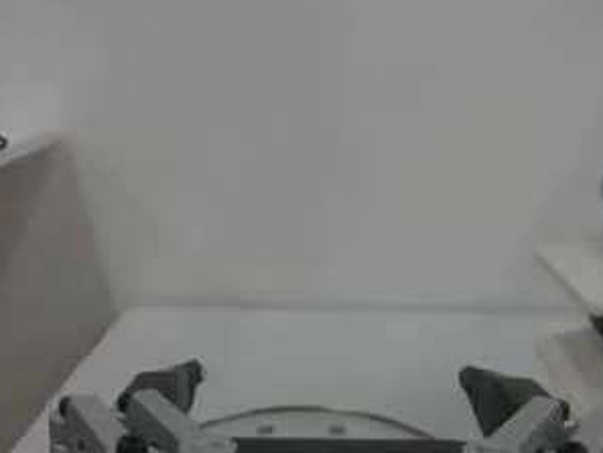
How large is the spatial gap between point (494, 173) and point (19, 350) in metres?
0.59

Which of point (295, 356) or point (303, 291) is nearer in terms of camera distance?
point (295, 356)

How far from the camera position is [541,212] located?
69.6 centimetres

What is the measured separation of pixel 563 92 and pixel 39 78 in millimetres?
550

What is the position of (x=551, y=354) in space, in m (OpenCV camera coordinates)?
(0.145, 0.074, 0.387)

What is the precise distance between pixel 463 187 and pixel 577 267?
1.203 feet

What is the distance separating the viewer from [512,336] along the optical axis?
0.66m

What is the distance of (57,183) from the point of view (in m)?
0.75

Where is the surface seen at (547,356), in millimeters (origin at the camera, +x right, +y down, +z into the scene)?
(142, 75, 386)

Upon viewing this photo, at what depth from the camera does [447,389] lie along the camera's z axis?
0.58 m

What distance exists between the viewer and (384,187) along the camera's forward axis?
70.7 cm

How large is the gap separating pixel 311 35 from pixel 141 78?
0.614 feet

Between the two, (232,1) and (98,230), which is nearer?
(232,1)

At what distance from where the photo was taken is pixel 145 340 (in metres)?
0.68

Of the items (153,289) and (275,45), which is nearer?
(275,45)

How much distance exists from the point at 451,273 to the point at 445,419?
0.21 m

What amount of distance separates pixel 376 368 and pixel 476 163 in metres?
0.24

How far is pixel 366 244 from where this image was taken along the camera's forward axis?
72.5 cm

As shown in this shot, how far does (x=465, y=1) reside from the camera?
25.68 inches

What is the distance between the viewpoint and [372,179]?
707mm

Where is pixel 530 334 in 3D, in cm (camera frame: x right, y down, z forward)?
(23.0, 10.7, 66.8)
